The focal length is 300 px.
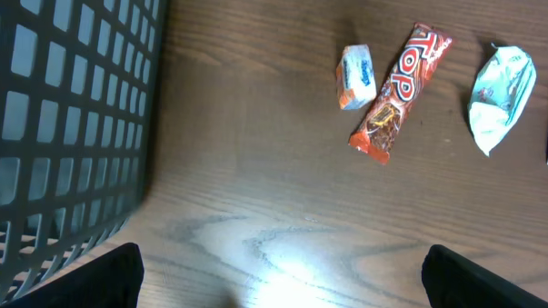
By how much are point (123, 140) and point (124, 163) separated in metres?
0.026

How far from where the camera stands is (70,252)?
23.4 centimetres

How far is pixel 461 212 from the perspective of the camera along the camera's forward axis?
0.349 metres

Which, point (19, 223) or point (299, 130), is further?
point (299, 130)

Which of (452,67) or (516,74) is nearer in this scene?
(516,74)

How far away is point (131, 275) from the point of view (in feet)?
0.317

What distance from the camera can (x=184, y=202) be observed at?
1.217 ft

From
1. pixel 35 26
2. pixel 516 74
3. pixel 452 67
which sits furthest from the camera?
pixel 452 67

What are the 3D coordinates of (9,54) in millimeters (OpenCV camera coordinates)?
(-131, -50, 149)

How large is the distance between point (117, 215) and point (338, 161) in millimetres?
253

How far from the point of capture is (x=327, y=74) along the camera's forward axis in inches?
14.34

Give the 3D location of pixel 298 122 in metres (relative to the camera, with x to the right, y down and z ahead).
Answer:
(0.030, -0.039, 0.365)

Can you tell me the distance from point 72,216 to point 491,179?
433 millimetres

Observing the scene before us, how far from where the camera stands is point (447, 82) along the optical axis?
1.164 ft

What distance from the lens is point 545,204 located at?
1.125 ft

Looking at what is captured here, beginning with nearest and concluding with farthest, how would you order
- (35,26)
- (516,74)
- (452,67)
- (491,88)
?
(35,26) < (516,74) < (491,88) < (452,67)

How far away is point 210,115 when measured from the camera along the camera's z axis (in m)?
0.372

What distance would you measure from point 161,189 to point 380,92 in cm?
29.5

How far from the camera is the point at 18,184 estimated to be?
16.6cm

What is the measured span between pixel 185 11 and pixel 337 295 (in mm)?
403

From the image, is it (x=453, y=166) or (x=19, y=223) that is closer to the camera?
(x=19, y=223)

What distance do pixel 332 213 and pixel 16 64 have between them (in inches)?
12.29

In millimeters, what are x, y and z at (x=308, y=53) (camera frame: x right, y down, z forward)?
(43, -125, 366)
